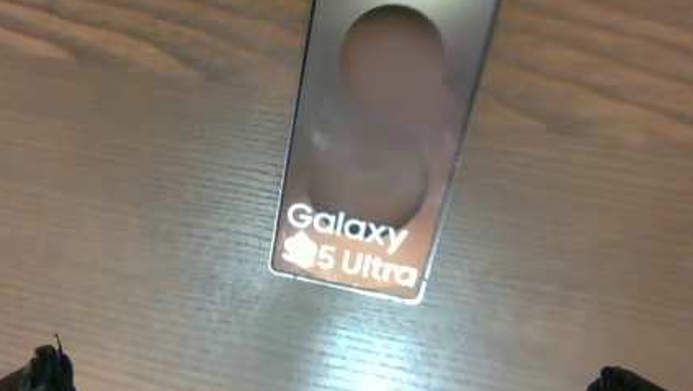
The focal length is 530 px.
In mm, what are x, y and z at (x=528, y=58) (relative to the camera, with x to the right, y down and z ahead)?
(80, -61, 237)

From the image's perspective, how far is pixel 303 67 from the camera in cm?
24.3

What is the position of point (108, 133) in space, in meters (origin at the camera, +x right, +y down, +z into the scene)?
(-0.116, -0.030, 0.257)

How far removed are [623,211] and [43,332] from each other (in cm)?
31.7

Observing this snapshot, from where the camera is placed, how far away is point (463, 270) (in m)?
0.270

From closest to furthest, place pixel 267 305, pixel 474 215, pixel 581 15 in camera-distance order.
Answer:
pixel 581 15 < pixel 474 215 < pixel 267 305

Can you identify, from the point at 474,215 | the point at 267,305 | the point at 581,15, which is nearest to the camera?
the point at 581,15

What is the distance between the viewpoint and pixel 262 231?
26.9 centimetres

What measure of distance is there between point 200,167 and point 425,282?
0.126 meters

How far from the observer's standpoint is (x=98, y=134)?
258mm

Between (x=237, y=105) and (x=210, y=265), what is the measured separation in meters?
0.086

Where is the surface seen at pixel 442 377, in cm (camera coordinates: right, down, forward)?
(5.3, 10.0, 29.0)

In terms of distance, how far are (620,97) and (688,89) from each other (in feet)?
0.098

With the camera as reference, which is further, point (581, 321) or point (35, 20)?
point (581, 321)

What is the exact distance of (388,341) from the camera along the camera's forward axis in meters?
0.285

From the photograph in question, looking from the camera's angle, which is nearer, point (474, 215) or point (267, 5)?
point (267, 5)

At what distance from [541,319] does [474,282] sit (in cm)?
4.2

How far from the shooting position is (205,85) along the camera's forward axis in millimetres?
248

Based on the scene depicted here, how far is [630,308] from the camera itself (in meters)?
0.271

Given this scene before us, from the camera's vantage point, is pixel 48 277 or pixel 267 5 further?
pixel 48 277

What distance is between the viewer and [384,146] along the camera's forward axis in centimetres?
25.1

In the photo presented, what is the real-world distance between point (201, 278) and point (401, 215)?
0.362 ft

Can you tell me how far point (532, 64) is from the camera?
0.238 m
